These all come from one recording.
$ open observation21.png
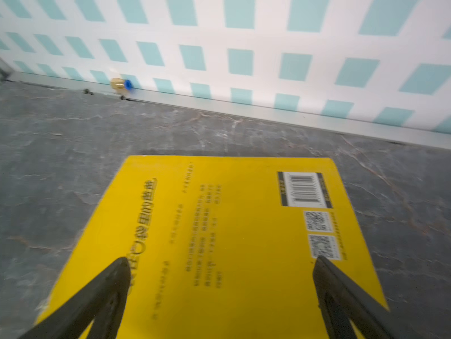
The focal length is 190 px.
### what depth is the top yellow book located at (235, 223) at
0.150 m or so.

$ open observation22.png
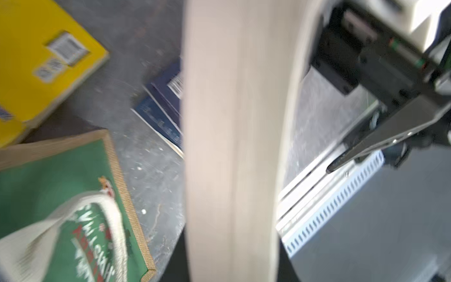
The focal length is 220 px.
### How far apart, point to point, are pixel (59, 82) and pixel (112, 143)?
Around 0.104 m.

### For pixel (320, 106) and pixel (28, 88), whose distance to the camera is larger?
Pixel (320, 106).

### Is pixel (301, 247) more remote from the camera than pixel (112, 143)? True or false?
True

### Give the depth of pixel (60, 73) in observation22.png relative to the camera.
That's 0.309 m.

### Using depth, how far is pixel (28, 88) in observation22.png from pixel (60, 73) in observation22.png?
My estimate is 0.043 m.

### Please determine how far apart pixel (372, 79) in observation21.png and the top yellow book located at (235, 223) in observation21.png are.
Just about 0.196 m.

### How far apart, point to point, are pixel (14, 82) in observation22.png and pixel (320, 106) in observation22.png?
Roughly 0.516 m in a straight line.

